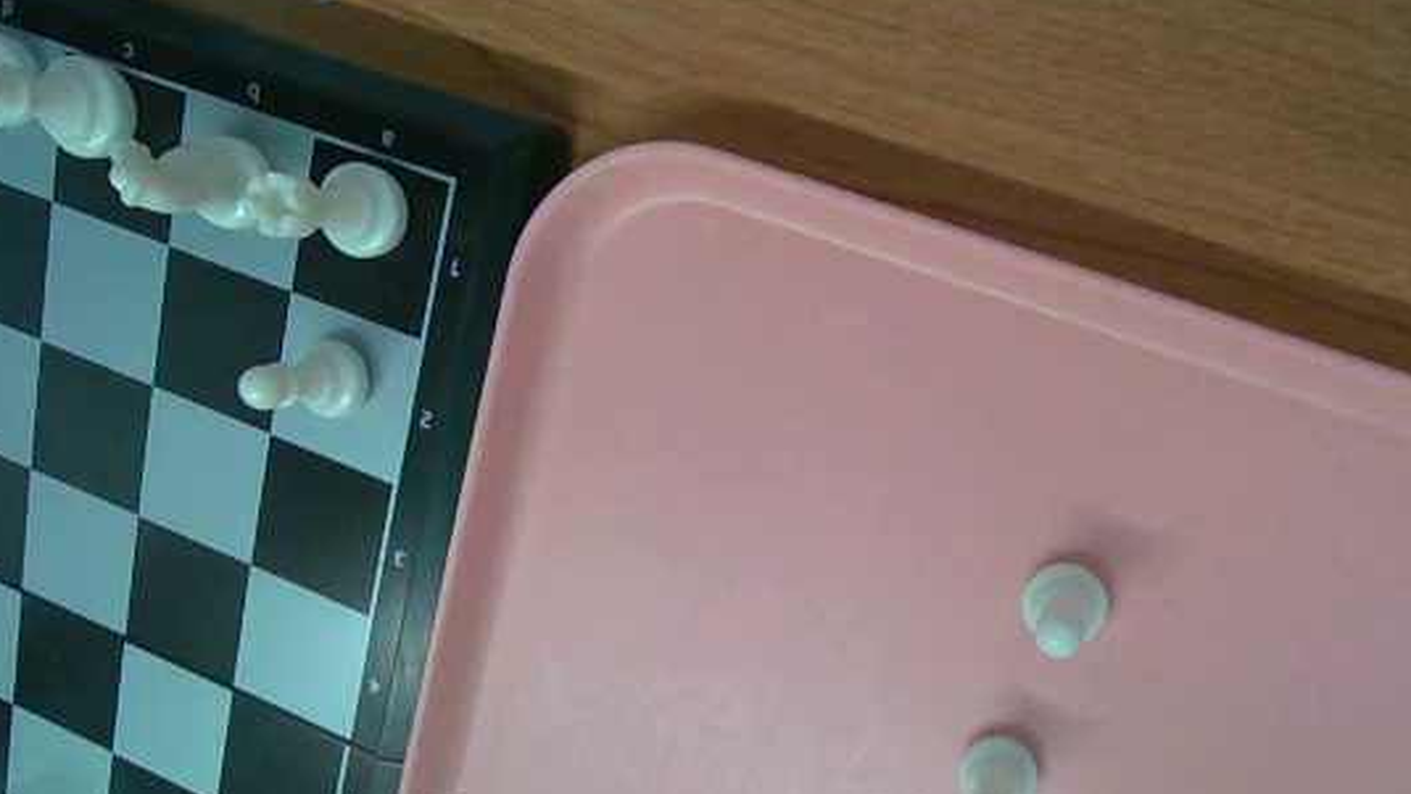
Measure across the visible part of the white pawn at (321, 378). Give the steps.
True size ≈ 2.4 cm
Endpoints: (241, 378), (367, 378)
Size in the image = 367 − 241 = 126 px
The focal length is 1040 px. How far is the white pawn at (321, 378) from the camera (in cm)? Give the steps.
Depth = focal length × true size / size in the image = 1040 × 2.4 / 126 = 19.8 cm
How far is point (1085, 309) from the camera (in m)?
0.184
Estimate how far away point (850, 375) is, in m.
0.199
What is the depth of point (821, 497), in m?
0.206
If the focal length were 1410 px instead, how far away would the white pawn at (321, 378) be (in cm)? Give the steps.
Depth = focal length × true size / size in the image = 1410 × 2.4 / 126 = 26.9 cm
